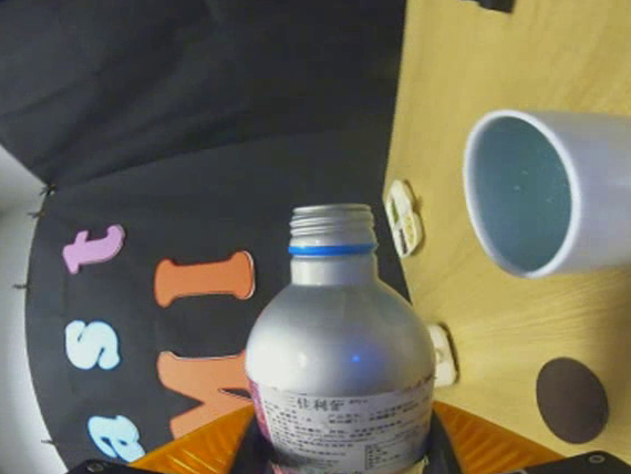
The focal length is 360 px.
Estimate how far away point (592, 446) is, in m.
0.20
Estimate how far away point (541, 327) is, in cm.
28.2
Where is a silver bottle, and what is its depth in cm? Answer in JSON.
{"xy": [341, 364], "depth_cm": 9.6}
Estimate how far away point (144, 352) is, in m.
0.90
